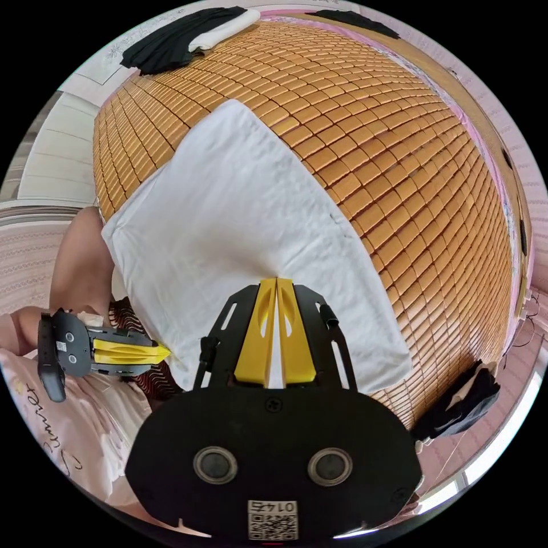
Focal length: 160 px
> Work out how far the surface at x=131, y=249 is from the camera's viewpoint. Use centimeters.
Approximately 15.3cm
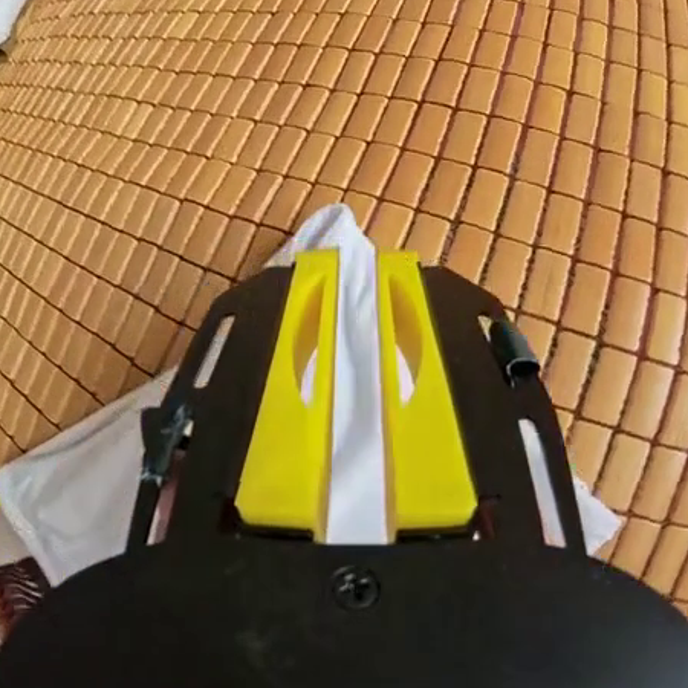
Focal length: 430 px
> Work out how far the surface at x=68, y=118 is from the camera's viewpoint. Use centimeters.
Approximately 30.6cm
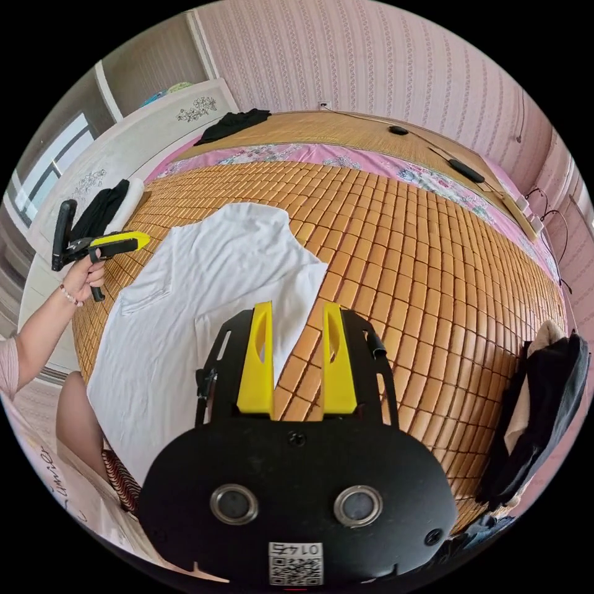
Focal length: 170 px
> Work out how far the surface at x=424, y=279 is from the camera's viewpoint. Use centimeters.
Approximately 18.2cm
